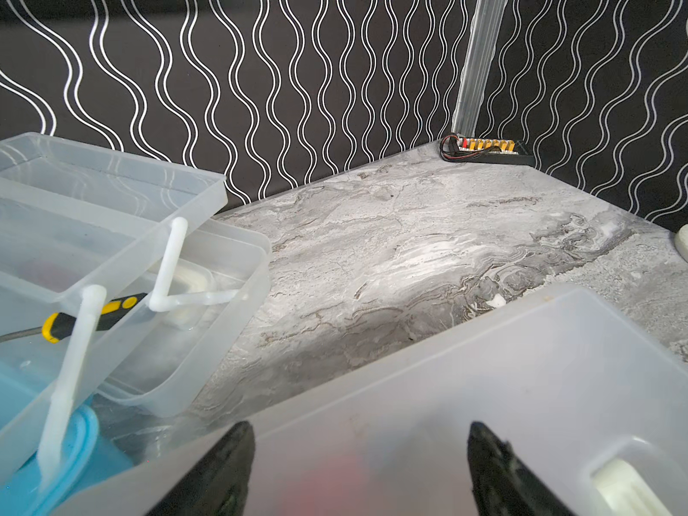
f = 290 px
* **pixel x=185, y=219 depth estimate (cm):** 20.4
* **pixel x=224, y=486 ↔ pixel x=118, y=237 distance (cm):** 17.7
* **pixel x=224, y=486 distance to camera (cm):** 7.8
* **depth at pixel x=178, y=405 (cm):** 23.4
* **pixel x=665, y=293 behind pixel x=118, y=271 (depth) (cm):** 10.0
